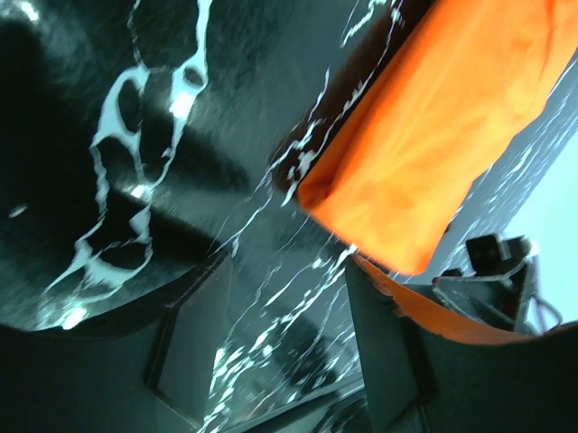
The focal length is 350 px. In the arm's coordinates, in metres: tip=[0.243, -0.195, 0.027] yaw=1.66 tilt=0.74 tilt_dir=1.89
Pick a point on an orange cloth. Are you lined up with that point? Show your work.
Orange cloth: pixel (474, 74)
Where the gripper would land if it went straight down: (255, 239)
Error right in the picture ≈ 0.133 m
Error up in the picture ≈ 0.051 m
Picture right, in the arm's axes = (cos(yaw), sin(yaw)) = (cos(1.66), sin(1.66)) = (-0.089, 0.996)
Picture up, in the arm's axes = (-sin(yaw), cos(yaw)) = (-0.996, -0.089)
Move = error right × picture right + error up × picture up = 0.133 × (-0.089, 0.996) + 0.051 × (-0.996, -0.089) = (-0.063, 0.128) m
Goal = tip + move = (0.243, -0.195) + (-0.063, 0.128) = (0.180, -0.067) m
Length of the move = √((-0.063)² + 0.128²) = 0.143 m
Lined up (within 0.02 m)? 0.143 ≥ 0.02, so no
